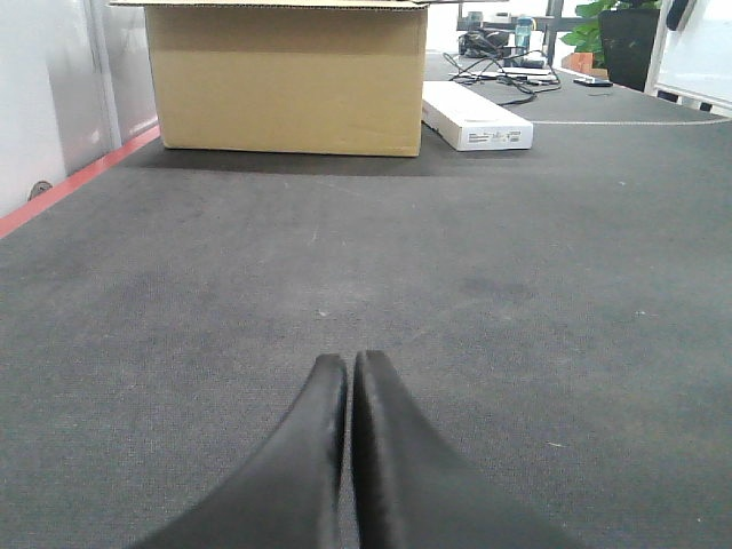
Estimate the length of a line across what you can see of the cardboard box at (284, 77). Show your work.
Real size ≈ 45.2 cm
Endpoints: (153, 77), (422, 77)
Size in pixels = 422 − 153 = 269 px
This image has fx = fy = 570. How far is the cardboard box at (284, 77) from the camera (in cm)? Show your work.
Distance = focal length × real size / size in pixels = 570 × 45.2 / 269 = 95.8 cm
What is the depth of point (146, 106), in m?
1.21
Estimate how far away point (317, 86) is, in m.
0.95
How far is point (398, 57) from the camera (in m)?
0.92
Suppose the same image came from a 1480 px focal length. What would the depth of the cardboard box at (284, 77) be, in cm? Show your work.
Distance = focal length × real size / size in pixels = 1480 × 45.2 / 269 = 248.7 cm
